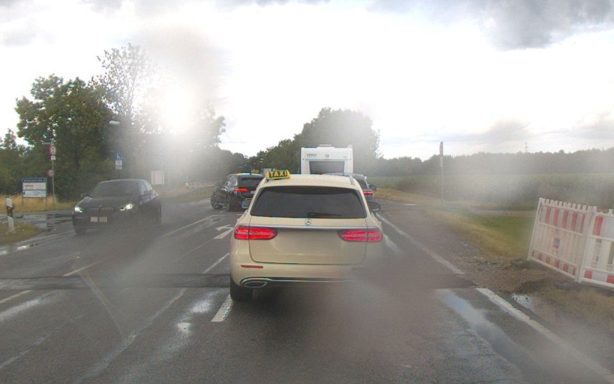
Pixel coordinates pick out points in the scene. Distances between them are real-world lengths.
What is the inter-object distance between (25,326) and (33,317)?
0.91 feet

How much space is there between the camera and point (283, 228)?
25.4 ft

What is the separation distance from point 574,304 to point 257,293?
12.0 ft

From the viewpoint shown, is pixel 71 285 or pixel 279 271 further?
pixel 71 285

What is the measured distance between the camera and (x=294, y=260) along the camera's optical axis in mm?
7716

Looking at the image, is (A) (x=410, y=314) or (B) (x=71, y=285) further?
(B) (x=71, y=285)

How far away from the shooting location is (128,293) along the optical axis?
9.44m

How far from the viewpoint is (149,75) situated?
60228 millimetres

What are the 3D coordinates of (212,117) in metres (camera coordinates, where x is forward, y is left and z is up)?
(74.24, 9.57, 7.19)

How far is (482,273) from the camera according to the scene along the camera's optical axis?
11.2 meters

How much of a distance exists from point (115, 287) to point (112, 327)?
2.73 m

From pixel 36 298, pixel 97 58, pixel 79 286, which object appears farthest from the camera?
pixel 97 58

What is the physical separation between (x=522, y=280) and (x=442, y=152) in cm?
2217

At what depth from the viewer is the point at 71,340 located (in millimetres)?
6776

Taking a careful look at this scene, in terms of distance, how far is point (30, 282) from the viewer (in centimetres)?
1058

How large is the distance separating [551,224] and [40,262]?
29.1 feet

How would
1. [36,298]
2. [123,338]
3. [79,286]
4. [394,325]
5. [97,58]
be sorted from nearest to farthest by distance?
[123,338] → [394,325] → [36,298] → [79,286] → [97,58]

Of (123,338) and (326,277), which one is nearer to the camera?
(123,338)

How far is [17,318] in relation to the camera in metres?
8.04

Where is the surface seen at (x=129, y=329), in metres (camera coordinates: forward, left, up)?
(7.21, 1.73, -1.28)

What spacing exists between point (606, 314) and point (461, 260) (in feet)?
17.8

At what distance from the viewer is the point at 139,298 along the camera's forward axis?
30.3ft

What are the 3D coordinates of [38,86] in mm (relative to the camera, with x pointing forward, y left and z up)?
(80357, 29376, 10989)
